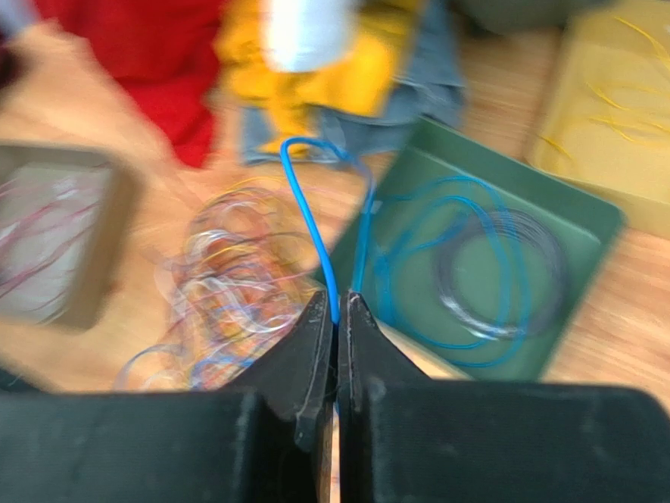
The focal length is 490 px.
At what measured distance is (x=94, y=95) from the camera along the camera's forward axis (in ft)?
1.982

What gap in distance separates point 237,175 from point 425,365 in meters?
0.280

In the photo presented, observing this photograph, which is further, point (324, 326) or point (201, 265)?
point (201, 265)

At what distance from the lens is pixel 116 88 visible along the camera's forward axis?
0.562 meters

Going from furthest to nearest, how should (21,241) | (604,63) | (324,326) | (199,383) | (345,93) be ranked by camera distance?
(21,241)
(604,63)
(199,383)
(345,93)
(324,326)

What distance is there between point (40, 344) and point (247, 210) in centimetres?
25.7

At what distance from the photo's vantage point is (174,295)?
1.634 ft

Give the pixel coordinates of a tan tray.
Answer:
(95, 260)

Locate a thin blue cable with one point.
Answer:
(309, 216)

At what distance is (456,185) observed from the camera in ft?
1.583

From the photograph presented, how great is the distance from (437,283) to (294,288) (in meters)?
0.132

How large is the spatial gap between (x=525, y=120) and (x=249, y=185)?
0.294m

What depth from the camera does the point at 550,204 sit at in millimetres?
442

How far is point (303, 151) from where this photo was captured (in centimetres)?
48.2

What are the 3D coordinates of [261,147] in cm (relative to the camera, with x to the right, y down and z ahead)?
(-7.9, -11.2, 52.4)

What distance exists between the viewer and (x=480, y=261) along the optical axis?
45.4 cm

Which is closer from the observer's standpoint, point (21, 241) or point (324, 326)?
point (324, 326)

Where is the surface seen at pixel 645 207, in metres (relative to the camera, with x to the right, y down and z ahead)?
(0.256, -0.036, 0.399)

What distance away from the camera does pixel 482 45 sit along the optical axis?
20.83 inches
